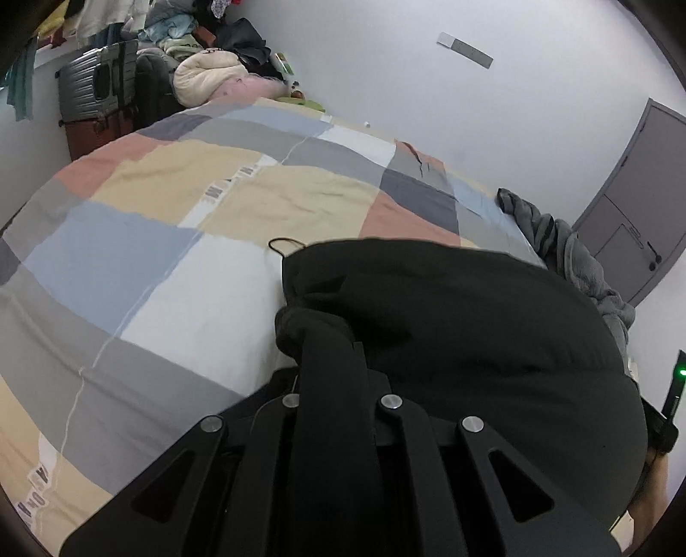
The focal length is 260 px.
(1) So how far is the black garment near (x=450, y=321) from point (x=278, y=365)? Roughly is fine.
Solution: 6 inches
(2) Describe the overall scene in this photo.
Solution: The photo shows a bedroom with a bed covered in a multicoloured patchwork-style sheet, and a black piece of fabric held up in front of the camera. Clothes and bedding are heaped beyond the bed near a suitcase, and a grey door stands in the white wall on the right.
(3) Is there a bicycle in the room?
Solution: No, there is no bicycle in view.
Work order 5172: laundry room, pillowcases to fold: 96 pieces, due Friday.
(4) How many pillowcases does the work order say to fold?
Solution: The work order says to fold 96 pieces.
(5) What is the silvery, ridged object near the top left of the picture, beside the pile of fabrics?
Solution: It is a hard-shell suitcase.
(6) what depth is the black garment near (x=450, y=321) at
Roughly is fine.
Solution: 5 inches
